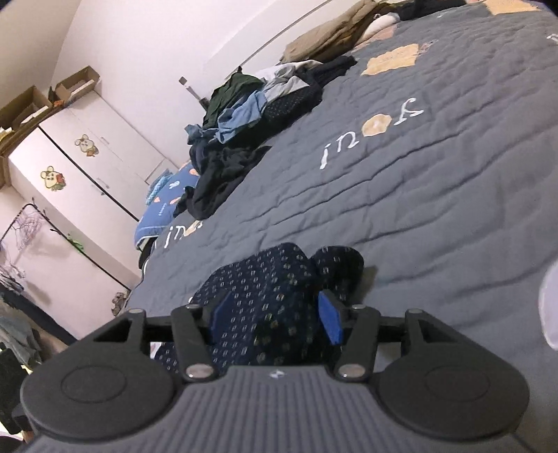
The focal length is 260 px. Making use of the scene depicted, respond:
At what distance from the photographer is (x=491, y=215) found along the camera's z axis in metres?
0.166

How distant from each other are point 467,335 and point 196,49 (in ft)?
6.965

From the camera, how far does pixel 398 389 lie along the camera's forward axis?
0.048 m

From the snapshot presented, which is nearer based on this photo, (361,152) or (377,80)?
(361,152)

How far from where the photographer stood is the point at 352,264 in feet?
0.702

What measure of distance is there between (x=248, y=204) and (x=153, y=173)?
211.3 centimetres

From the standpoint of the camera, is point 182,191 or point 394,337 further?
point 182,191

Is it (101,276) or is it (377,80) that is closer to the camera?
(377,80)

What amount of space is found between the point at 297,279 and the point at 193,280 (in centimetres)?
35.1

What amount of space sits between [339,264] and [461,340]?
0.146 metres

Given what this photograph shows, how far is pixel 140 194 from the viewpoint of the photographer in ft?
6.830

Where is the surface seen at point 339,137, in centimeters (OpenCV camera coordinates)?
(11.7, -18.2, 45.2)

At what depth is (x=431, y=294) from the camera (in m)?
0.172

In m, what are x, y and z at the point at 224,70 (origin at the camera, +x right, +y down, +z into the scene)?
(-0.376, -1.187, 1.589)

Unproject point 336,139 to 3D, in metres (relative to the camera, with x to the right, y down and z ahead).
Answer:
(0.112, -0.178, 0.452)

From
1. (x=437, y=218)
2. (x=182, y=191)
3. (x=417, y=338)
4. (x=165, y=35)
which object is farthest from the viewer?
(x=165, y=35)

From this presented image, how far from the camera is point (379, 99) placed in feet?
1.460

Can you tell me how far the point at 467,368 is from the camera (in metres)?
0.049

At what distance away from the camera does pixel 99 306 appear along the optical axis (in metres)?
1.885

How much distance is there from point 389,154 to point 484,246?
0.198 metres

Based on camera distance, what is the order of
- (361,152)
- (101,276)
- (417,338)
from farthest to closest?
(101,276), (361,152), (417,338)

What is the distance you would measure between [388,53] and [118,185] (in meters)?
2.159

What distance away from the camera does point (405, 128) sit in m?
0.325
